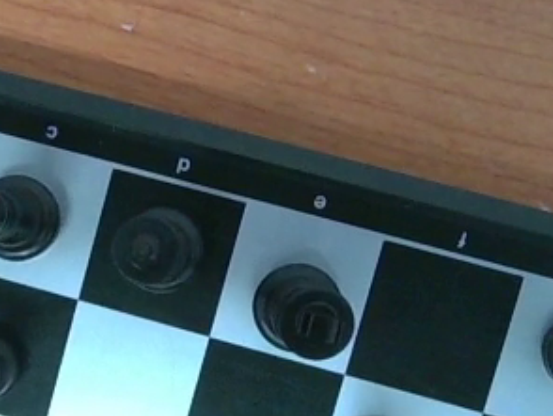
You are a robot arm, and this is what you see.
Question: Give an estimate of the distance between the spot at (x=204, y=339) and the spot at (x=518, y=6).
(a) 11.0 centimetres
(b) 17.8 centimetres
(c) 28.7 centimetres
Answer: a

Question: Give an estimate of the distance between the spot at (x=83, y=324) and the spot at (x=542, y=177).
(a) 17.3 centimetres
(b) 11.6 centimetres
Answer: b

Question: Give an estimate of the distance between the spot at (x=93, y=51) and the spot at (x=194, y=307).
(a) 7.0 centimetres
(b) 27.7 centimetres
(c) 55.0 centimetres
(d) 14.0 centimetres
Answer: a

Question: Need depth of the spot at (x=204, y=339) from the camera.
(a) 8.7 centimetres
(b) 4.5 centimetres
(c) 16.7 centimetres
Answer: c

Question: Can you tell how far the spot at (x=542, y=177) is from the camera?
(a) 19.1 centimetres
(b) 39.9 centimetres
Answer: a

Question: I'd like the distance from the camera to the spot at (x=390, y=162).
(a) 5.5 centimetres
(b) 35.0 centimetres
(c) 18.9 centimetres
(d) 10.2 centimetres
Answer: c

